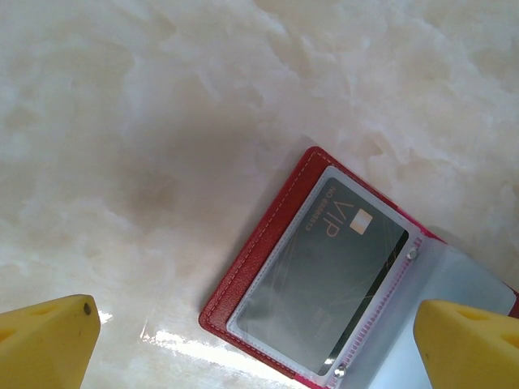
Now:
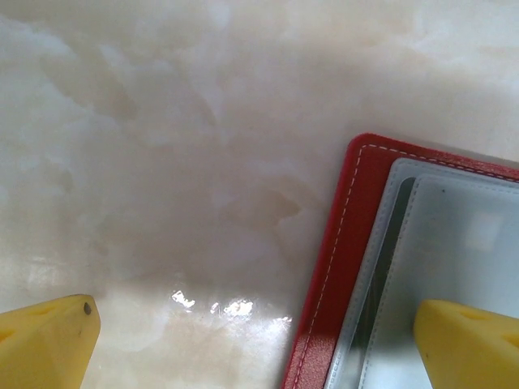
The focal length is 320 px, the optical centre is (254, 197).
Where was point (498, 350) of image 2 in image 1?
on the gripper
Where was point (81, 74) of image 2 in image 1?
[287, 46]
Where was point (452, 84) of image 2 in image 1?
[463, 109]
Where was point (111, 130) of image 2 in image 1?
[294, 81]
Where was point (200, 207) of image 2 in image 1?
[331, 137]
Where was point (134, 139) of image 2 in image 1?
[305, 89]
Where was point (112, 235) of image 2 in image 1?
[275, 140]
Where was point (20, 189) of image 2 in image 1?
[229, 97]
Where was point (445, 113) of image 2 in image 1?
[458, 122]
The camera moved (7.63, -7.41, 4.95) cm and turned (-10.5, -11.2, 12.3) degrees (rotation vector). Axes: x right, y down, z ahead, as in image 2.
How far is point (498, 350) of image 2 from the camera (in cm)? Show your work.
In image 1: it moves with the camera, so can't triangulate
Depth by eye: about 6.4 cm
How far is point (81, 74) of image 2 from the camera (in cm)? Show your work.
In image 1: (287, 46)
Lens distortion: small
Without the rotation = (287, 46) rotated by (10.5, 11.2, -12.3) degrees = (314, -51)
Shift in x = 314 - 81 = 233 px
Pixels from centre = 314 - 254 = 60 px
Depth = (focal length * move right - pixels from centre * move ahead) / shift = (320 * 7.63 - 60 * 4.95) / 233 = (2441.6 - 297) / 233 = 2144.6 / 233 = 9.2 cm
